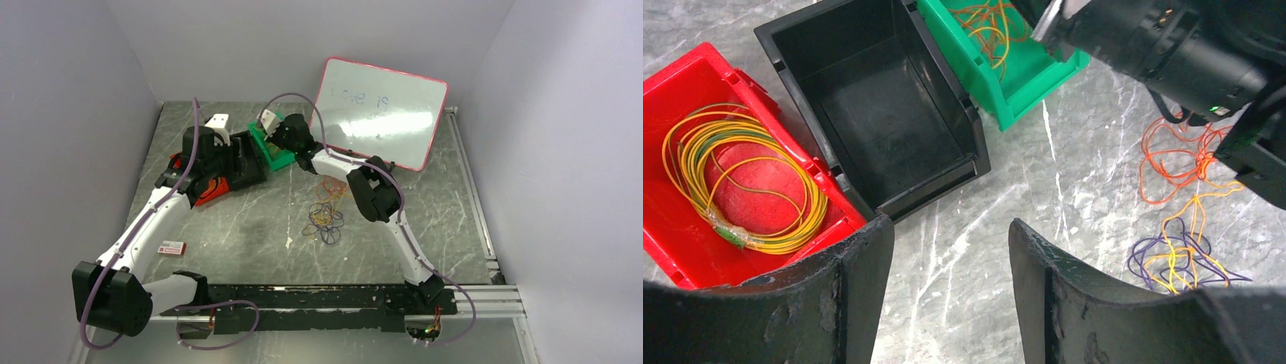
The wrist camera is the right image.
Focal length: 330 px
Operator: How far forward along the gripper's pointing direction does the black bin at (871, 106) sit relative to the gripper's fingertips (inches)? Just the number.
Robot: 7.2
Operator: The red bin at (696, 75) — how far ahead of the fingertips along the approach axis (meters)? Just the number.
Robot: 0.133
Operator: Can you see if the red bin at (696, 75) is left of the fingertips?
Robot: Yes
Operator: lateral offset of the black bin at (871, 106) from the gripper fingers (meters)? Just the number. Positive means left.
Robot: 0.088
